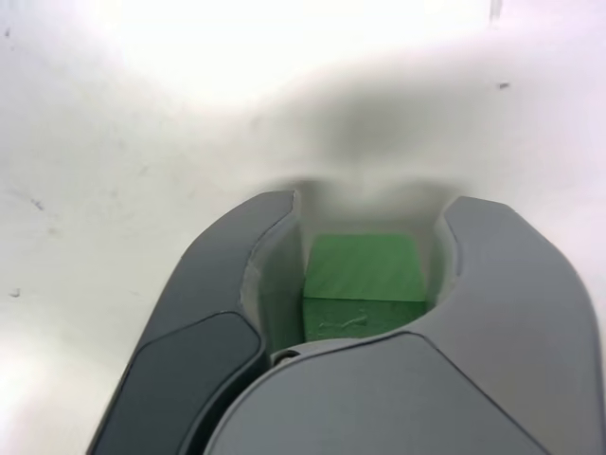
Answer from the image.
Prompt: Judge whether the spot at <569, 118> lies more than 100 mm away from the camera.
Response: Yes.

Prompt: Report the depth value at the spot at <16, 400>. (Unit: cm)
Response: Maybe 29.4 cm.

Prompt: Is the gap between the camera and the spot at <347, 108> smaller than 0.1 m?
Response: No.

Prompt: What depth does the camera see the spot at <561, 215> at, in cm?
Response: 17.8 cm.

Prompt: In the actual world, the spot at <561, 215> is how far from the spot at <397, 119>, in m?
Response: About 0.096 m, straight-line.

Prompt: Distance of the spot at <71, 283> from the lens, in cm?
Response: I'd say 22.2 cm.

